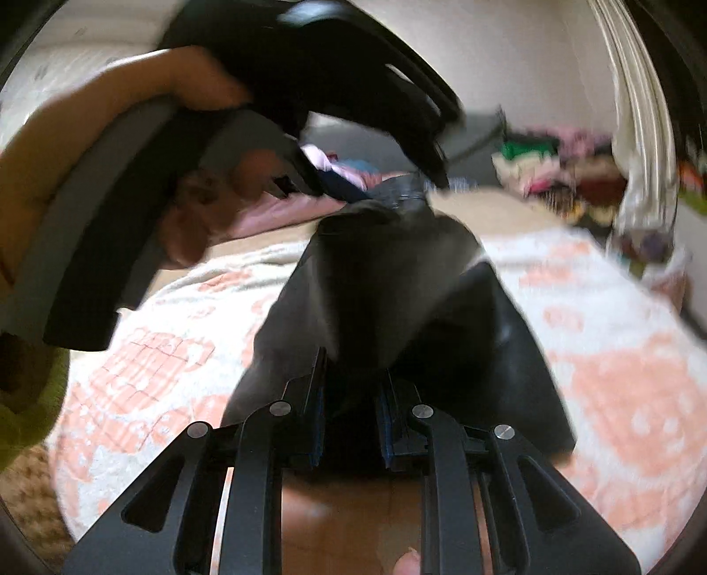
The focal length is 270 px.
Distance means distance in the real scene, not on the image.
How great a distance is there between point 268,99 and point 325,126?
2288mm

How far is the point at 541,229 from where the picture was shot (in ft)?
2.18

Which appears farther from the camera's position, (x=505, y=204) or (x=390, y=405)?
(x=505, y=204)

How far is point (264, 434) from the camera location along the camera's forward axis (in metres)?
0.06

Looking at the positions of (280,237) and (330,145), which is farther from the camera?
(330,145)

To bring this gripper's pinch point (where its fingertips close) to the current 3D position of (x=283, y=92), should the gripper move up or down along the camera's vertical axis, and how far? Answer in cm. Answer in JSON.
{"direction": "up", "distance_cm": 11.7}

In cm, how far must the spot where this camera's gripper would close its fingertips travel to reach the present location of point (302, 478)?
9.8

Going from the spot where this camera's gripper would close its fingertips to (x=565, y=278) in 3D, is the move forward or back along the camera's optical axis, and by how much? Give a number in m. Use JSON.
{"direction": "forward", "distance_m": 0.230}

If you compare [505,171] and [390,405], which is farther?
[505,171]

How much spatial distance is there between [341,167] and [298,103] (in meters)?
1.29

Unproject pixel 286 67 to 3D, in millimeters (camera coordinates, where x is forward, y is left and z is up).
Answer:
(79, 26, 89)

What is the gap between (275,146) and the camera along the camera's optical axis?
0.09 m

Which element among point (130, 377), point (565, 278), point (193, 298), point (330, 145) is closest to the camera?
point (130, 377)

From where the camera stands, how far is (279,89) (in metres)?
0.08

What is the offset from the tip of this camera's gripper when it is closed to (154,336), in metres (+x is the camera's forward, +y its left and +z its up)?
(0.238, 0.336, -0.042)

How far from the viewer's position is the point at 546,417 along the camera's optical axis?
0.341ft

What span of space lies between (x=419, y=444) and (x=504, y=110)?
2453 millimetres

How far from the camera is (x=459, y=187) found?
1678mm

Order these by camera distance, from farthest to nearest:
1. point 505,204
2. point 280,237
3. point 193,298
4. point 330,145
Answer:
point 330,145 → point 505,204 → point 280,237 → point 193,298

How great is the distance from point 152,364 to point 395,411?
1.232 ft

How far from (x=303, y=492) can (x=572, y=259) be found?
0.59 meters

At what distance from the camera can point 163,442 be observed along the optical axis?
18.0cm

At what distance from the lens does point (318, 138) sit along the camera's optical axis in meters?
2.01

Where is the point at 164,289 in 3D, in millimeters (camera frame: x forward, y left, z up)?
(570, 476, 1)

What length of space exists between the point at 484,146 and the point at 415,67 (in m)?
2.04

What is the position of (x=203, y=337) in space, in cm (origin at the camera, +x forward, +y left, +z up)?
(35.4, 22.0, -7.0)

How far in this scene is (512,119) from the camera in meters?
1.58
